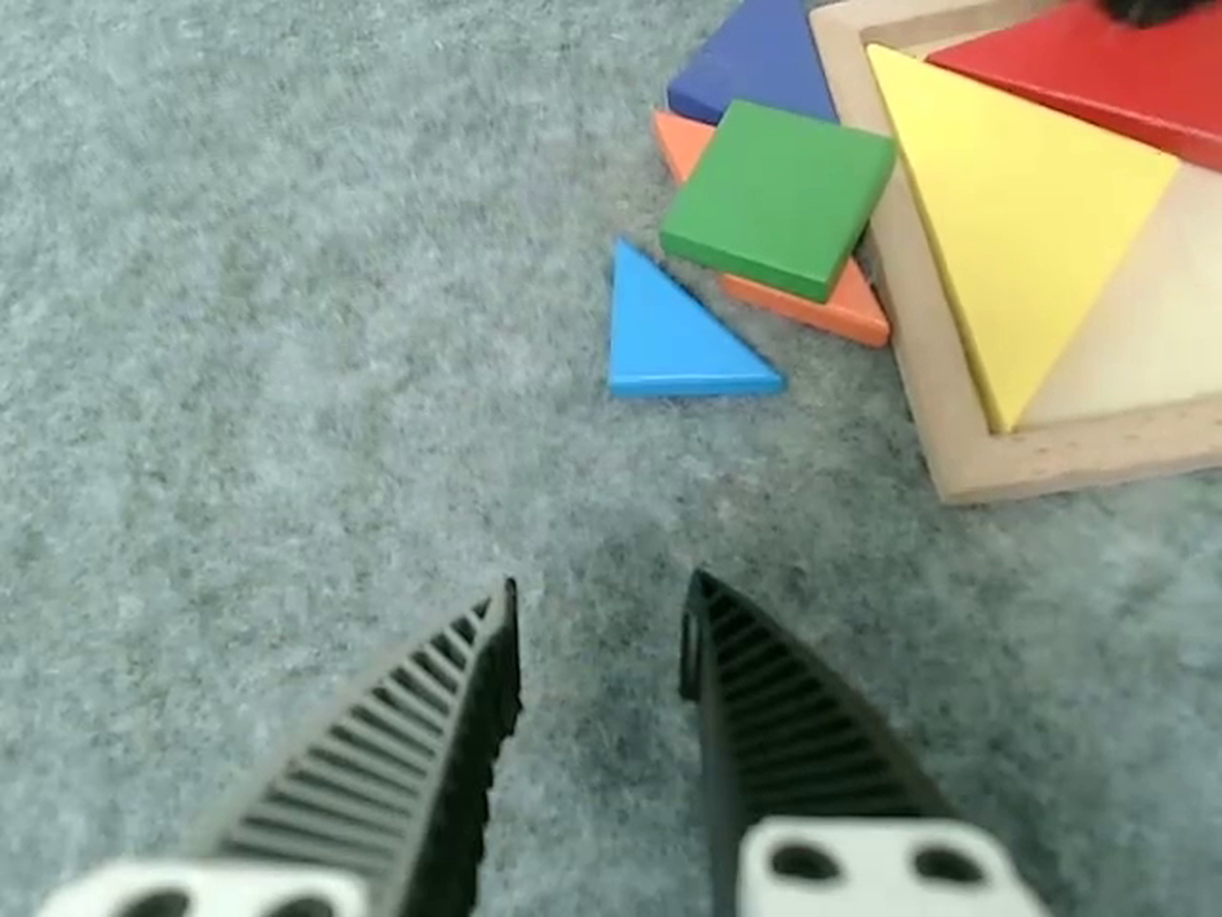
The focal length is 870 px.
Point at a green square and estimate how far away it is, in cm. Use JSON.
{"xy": [778, 199], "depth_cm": 16.3}
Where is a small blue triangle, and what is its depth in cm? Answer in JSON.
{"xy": [673, 348], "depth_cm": 16.1}
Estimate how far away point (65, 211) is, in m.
0.20
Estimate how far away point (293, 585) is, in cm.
15.7
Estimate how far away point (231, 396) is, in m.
0.17
